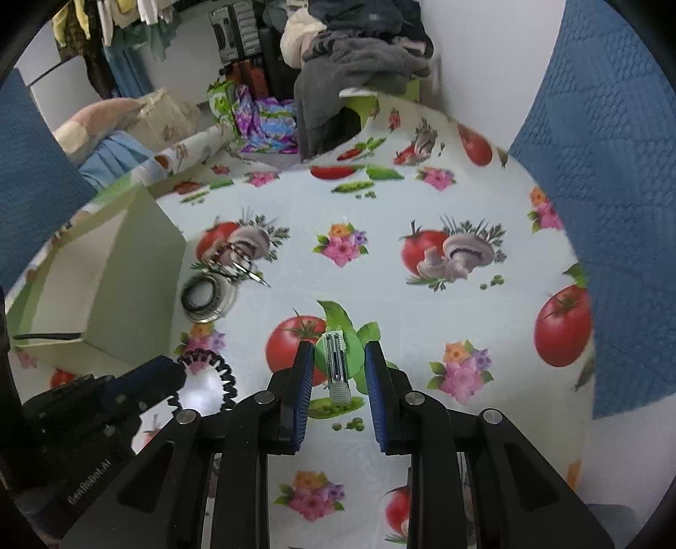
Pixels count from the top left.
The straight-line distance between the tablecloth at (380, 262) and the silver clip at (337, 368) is 0.168 metres.
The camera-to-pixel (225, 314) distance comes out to 0.241 metres.
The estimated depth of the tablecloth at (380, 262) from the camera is 0.263 metres.
